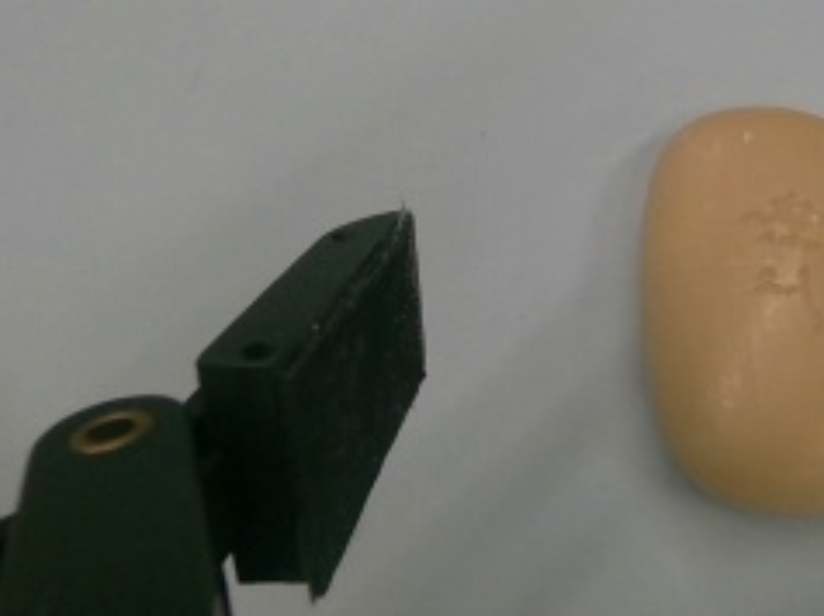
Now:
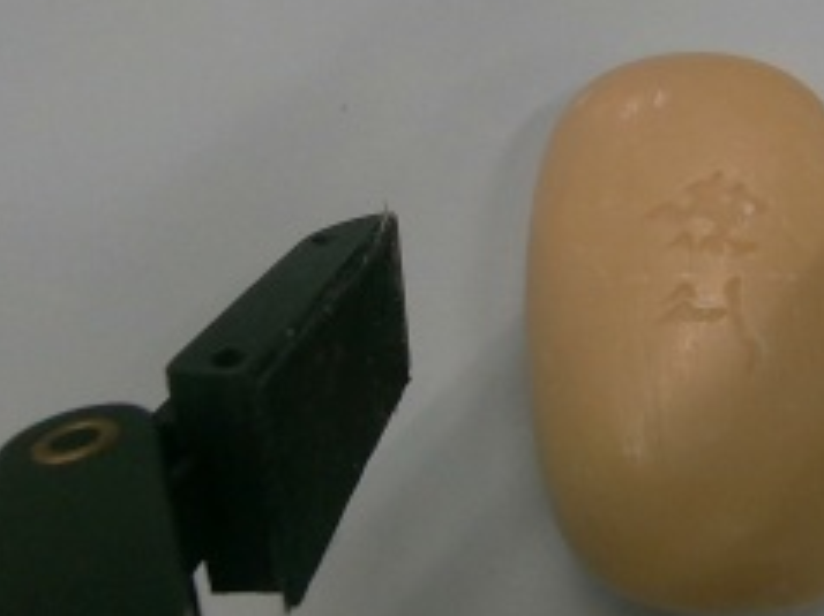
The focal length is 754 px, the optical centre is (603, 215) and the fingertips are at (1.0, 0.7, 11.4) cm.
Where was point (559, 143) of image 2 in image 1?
[668, 165]
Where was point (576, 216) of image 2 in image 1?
[684, 216]
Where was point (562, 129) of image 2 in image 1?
[668, 156]
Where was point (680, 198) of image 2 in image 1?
[764, 208]
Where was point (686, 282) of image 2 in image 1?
[770, 267]
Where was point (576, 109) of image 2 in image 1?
[679, 142]
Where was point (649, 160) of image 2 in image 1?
[739, 180]
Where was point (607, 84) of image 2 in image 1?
[703, 125]
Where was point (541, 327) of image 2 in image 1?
[656, 294]
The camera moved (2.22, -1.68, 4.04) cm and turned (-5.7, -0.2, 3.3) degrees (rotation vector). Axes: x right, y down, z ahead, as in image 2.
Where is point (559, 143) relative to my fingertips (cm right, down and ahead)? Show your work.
Match in image 1: (668, 165)
Lens distortion: small
Corrected for the turn = (668, 165) rotated by (5.7, 0.2, -3.3) degrees = (666, 85)
Shift in x = 666 - 559 = 107 px
Pixels from centre = 666 - 603 = 63 px
Depth = (focal length × move right - pixels from centre × move ahead) / shift = (754 × 2.22 - 63 × 4.04) / 107 = (1673.88 - 254.52) / 107 = 1419.36 / 107 = 13.3 cm
Right of the camera = (x - centre x) × depth / focal length = (559 - 603) × 13.3 / 754 = -0.8 cm
Down from the camera = (y - centre y) × depth / focal length = (143 - 215) × 13.3 / 754 = -1.3 cm
Offset = (right, down, depth) - fingertips = (-0.8, -1.3, 13.3) - (1.0, 0.7, 11.4) = (-1.8, -2.0, 1.9) cm
Between the fingers? no
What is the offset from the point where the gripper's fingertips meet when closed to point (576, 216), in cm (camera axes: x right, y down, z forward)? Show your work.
Match in image 1: (684, 216)
Lens distortion: small
Corrected for the turn = (684, 216) rotated by (5.7, 0.2, -3.3) degrees = (685, 136)
Shift in x = 685 - 576 = 109 px
Pixels from centre = 685 - 603 = 82 px
Depth = (focal length × move right - pixels from centre × move ahead) / shift = (754 × 2.22 - 82 × 4.04) / 109 = (1673.88 - 331.28) / 109 = 1342.6 / 109 = 12.3 cm
Right of the camera = (x - centre x) × depth / focal length = (576 - 603) × 12.3 / 754 = -0.4 cm
Down from the camera = (y - centre y) × depth / focal length = (216 - 215) × 12.3 / 754 = 0.0 cm
Offset = (right, down, depth) - fingertips = (-0.4, 0.0, 12.3) - (1.0, 0.7, 11.4) = (-1.4, -0.7, 0.9) cm
Between the fingers? maybe
